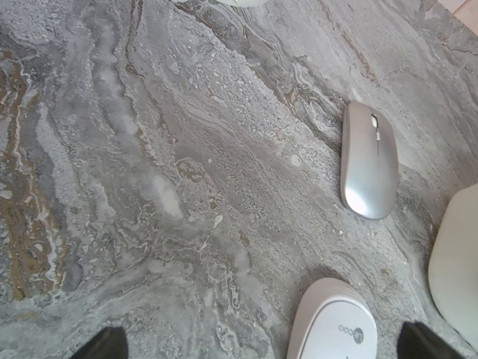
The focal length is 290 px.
**Question:** What's the fingertip-to-target distance if the target is the silver mouse at pixel (369, 183)?
**Answer:** 183mm

**Question:** Estimate how much forward motion is left before the fingertips draw level with the white mouse at pixel (331, 351).
**Answer:** 53mm

**Question:** Figure out whether the white mouse at pixel (331, 351) lies left or right of the hand.
**Answer:** right

**Question:** vertical gripper-frame offset to the white mouse at pixel (331, 351)?
**Answer:** down: 91mm

